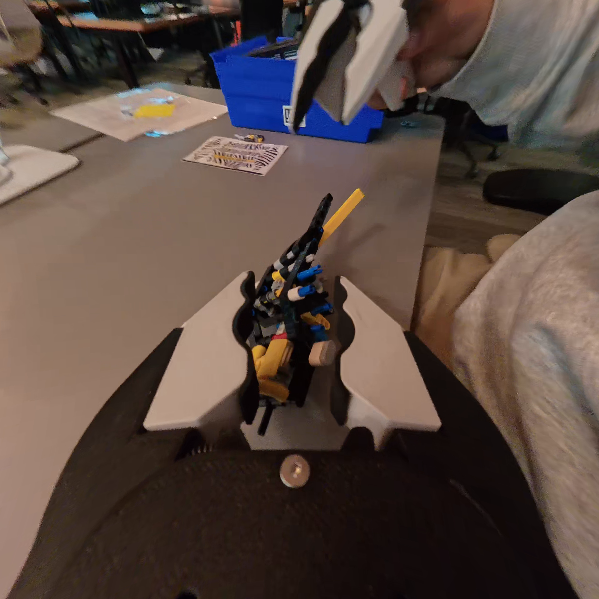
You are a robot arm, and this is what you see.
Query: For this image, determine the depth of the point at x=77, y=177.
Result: 373 mm
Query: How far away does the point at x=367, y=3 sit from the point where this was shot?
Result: 187 mm
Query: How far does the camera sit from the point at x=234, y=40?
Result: 2941 mm
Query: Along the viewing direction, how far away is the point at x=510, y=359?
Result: 142 mm
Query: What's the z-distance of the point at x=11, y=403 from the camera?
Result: 175 mm
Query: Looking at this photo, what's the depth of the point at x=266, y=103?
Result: 436 mm
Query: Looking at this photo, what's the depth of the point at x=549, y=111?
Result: 237 mm
